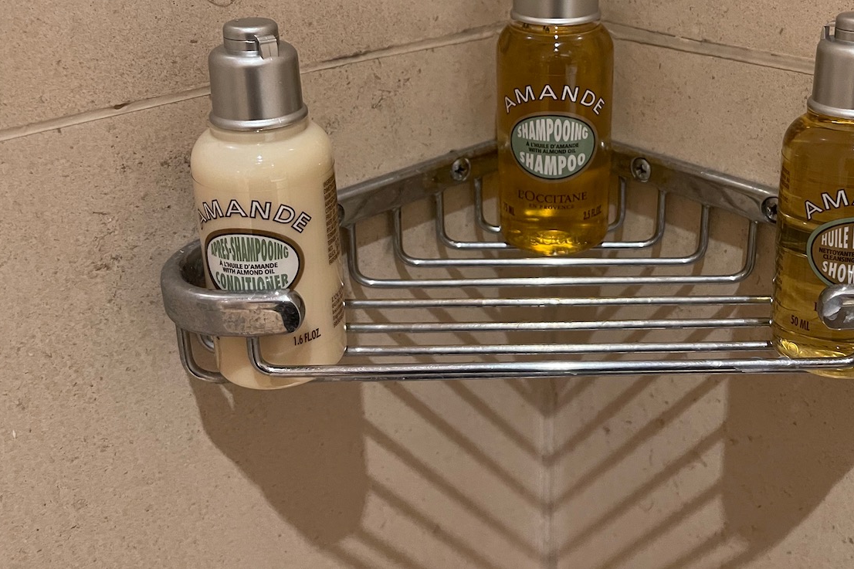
What's the grasp width for the plastic travel size bottle at (268, 199)?
=> Approx. 3.6 centimetres
Does a 4.5 centimetres opening suffice to grasp the silver pump cap at (254, 79) across its width? Return a boolean.
=> True
Estimate, in the real 3D scene, the distance from the amber shower oil bottle at (845, 190) to the silver pump cap at (254, 79).
=> Approx. 15.8 centimetres
Can u tell how long the plastic travel size bottle at (268, 199) is
=> Approx. 9.6 centimetres
